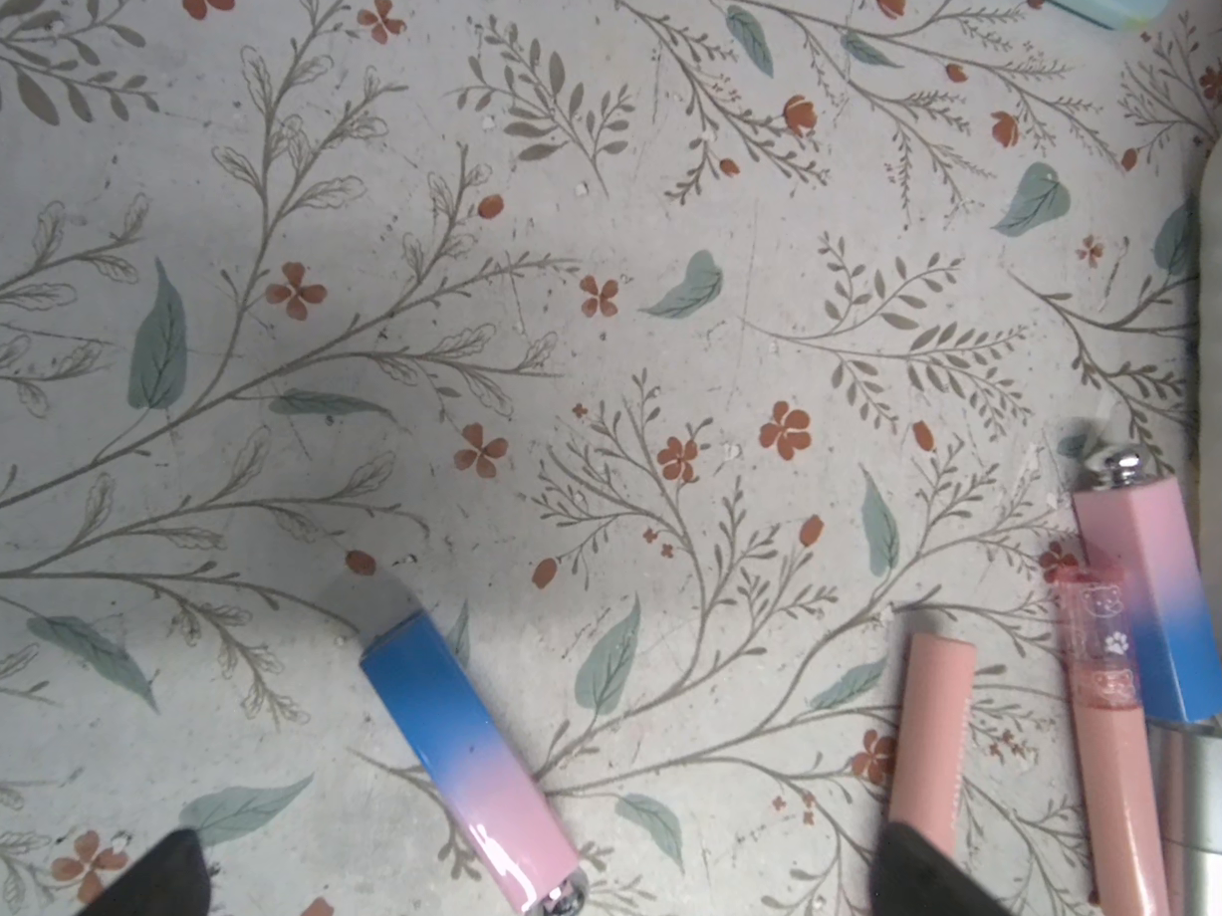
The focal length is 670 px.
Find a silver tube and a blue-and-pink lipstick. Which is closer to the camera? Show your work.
Silver tube: pixel (1201, 875), depth ≈ 20.4 cm
Blue-and-pink lipstick: pixel (469, 763), depth ≈ 15.7 cm
Compare the depths: 15.7 < 20.4
Closer: blue-and-pink lipstick
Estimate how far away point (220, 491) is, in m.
0.169
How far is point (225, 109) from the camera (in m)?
0.174
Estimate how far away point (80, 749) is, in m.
0.159
